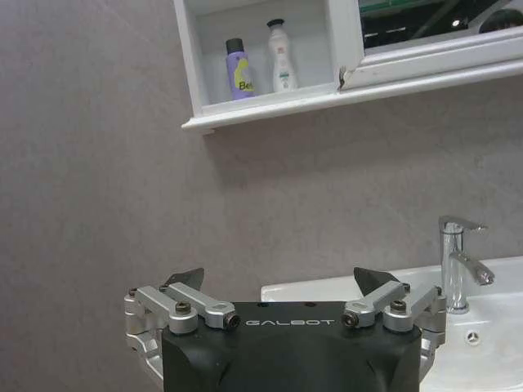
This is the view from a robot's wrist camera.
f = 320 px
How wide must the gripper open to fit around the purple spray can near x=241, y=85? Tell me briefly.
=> The estimated width of the purple spray can near x=241, y=85 is 40 mm.
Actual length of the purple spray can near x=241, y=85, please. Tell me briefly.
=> Judging from the image, the purple spray can near x=241, y=85 is about 117 mm long.
